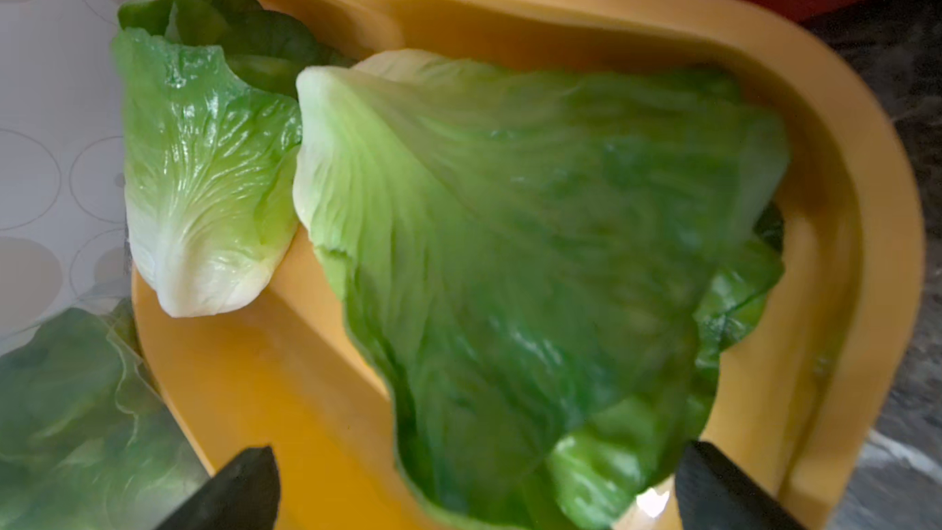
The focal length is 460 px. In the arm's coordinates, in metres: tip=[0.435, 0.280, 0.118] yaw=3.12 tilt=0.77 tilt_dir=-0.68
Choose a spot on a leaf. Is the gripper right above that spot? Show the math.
Leaf: pixel (525, 213)
Where the gripper would land: (478, 469)
Gap right in the picture ≈ 0.010 m
Gap up in the picture ≈ 0.050 m
Picture right, in the arm's axes = (cos(yaw), sin(yaw)) = (cos(3.12), sin(3.12)) = (-1.000, 0.022)
Picture up, in the arm's axes = (-sin(yaw), cos(yaw)) = (-0.022, -1.000)
Move = gap right · picture right + gap up · picture up = 0.010 · (-1.000, 0.022) + 0.050 · (-0.022, -1.000) = (-0.011, -0.050) m
New position = tip + move = (0.435, 0.280) + (-0.011, -0.050) = (0.424, 0.230) m
Distance to move = √((-0.011)² + (-0.050)²) = 0.051 m
Lined up (within 0.02 m)? 0.051 ≥ 0.02, so no
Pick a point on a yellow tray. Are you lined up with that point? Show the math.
Yellow tray: pixel (261, 372)
Where the gripper would land: (478, 469)
Gap right in the picture ≈ -0.242 m
Gap up in the picture ≈ -0.058 m (measured parallel to the ground, though from here the point appears above the landing spot)
Picture right, in the arm's axes = (cos(yaw), sin(yaw)) = (cos(3.12), sin(3.12)) = (-1.000, 0.022)
Picture up, in the arm's axes = (-sin(yaw), cos(yaw)) = (-0.022, -1.000)
Move = gap right · picture right + gap up · picture up = -0.242 · (-1.000, 0.022) + (-0.058) · (-0.022, -1.000) = (0.243, 0.053) m
New position = tip + move = (0.435, 0.280) + (0.243, 0.053) = (0.678, 0.333) m
Distance to move = √(0.243² + 0.053²) = 0.249 m
Lined up (within 0.02 m)? 0.249 ≥ 0.02, so no
